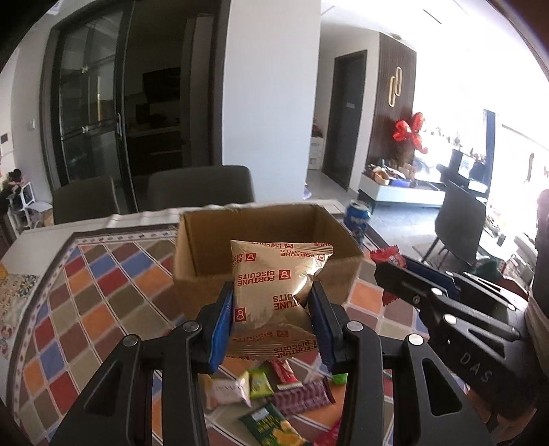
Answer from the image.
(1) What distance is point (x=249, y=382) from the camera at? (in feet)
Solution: It's roughly 0.8 ft from the lens.
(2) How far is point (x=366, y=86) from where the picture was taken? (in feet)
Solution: It's 6.4 ft away.
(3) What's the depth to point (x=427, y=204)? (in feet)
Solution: Roughly 8.0 ft from the viewpoint.
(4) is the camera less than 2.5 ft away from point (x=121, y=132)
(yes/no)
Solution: No
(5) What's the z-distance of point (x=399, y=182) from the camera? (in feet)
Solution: The depth is 6.9 ft.
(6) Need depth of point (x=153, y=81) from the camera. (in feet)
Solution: Around 7.4 ft.
